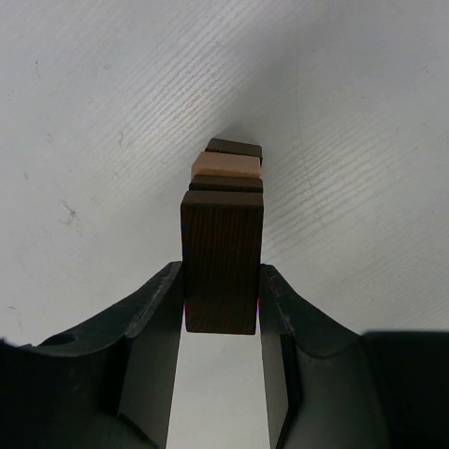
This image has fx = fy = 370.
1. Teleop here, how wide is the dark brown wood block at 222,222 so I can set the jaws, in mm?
~29 mm
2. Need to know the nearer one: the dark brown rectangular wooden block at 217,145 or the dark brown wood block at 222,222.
the dark brown wood block
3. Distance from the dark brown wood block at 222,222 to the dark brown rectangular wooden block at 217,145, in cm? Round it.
~8 cm
